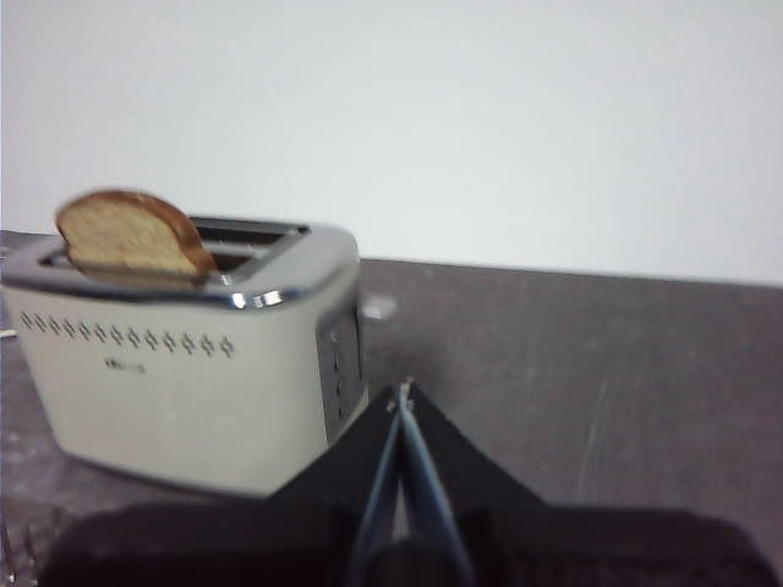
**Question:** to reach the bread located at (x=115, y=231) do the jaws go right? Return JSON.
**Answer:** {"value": false}

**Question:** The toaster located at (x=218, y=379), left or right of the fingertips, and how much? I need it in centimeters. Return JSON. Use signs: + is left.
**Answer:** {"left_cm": 12.1}

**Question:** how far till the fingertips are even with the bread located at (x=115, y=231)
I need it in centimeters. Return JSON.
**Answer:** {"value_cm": 25.9}

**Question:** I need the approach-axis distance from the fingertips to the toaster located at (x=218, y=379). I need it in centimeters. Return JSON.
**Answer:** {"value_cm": 21.4}

